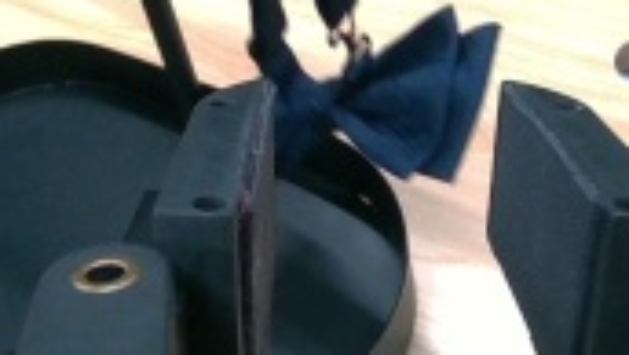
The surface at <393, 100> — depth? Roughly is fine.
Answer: 24 centimeters
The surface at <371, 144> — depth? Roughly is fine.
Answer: 24 centimeters
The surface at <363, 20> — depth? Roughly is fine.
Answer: 44 centimeters
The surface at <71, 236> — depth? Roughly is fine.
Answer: 35 centimeters
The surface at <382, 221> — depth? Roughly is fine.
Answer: 32 centimeters
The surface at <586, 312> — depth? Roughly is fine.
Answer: 8 centimeters
